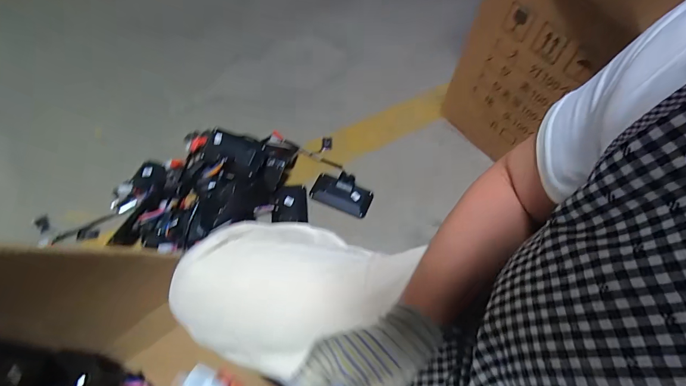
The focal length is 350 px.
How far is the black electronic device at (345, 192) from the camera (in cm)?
96.8
